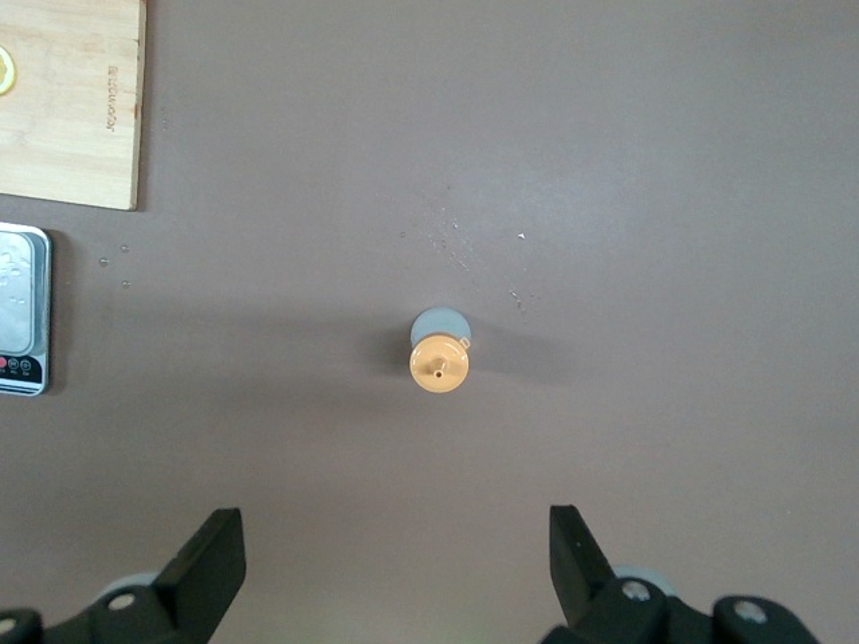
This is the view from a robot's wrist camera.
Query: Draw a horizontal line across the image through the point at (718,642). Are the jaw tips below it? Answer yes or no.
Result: No.
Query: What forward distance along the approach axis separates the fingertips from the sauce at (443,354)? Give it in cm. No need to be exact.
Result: 30
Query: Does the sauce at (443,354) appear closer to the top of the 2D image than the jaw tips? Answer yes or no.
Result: Yes.
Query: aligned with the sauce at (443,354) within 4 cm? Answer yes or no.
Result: Yes.
